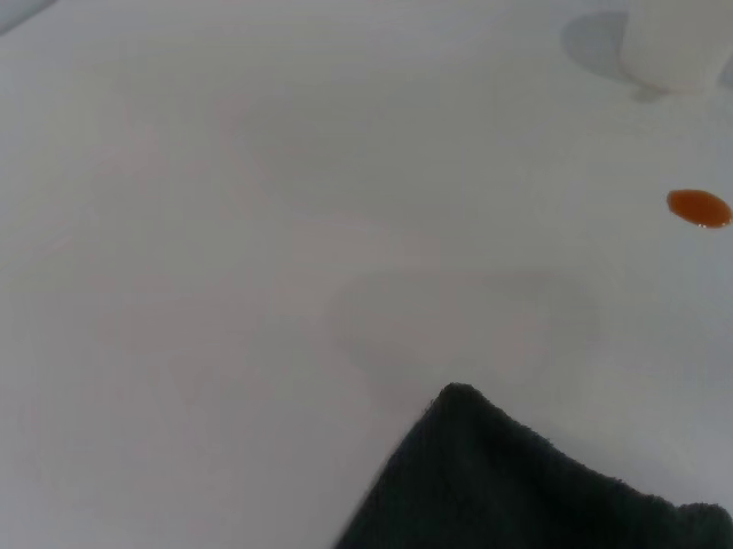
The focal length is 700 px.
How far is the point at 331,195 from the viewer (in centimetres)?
30.5

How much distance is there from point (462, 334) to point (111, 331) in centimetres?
12.8

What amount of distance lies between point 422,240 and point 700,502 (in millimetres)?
137

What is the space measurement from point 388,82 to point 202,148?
0.105 m

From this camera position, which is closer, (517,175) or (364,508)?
(364,508)

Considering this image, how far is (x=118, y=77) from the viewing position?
353 mm

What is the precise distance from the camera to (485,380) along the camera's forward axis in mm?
247

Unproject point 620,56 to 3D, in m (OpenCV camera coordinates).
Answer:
(0.142, -0.121, 0.384)

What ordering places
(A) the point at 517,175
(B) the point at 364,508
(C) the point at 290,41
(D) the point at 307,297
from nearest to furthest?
(B) the point at 364,508
(D) the point at 307,297
(A) the point at 517,175
(C) the point at 290,41

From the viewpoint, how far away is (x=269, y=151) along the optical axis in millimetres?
322

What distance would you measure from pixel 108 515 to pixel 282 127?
7.60 inches

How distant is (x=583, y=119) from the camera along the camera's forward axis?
0.349 m

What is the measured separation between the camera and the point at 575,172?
1.058 ft

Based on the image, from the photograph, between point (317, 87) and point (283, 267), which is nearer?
point (283, 267)

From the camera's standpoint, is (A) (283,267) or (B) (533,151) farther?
(B) (533,151)

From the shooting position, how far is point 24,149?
31.5 cm

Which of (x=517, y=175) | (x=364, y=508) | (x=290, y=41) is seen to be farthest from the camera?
(x=290, y=41)

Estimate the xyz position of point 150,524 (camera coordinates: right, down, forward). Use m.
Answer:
(-0.062, 0.073, 0.209)

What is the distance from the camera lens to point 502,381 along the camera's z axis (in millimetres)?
247

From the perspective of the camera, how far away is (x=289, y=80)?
0.359 m

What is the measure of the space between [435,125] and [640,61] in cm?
11.8

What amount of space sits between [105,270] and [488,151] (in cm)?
17.8

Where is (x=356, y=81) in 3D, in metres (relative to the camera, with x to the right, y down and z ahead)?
(-0.001, -0.101, 0.361)
